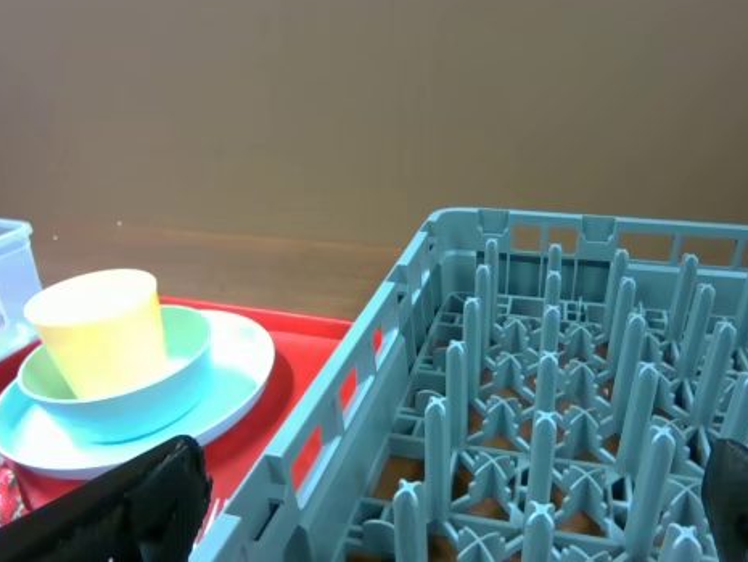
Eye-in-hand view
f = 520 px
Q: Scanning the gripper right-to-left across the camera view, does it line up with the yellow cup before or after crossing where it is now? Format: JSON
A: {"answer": "after"}
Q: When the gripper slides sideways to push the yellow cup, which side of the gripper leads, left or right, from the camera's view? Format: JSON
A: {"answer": "left"}
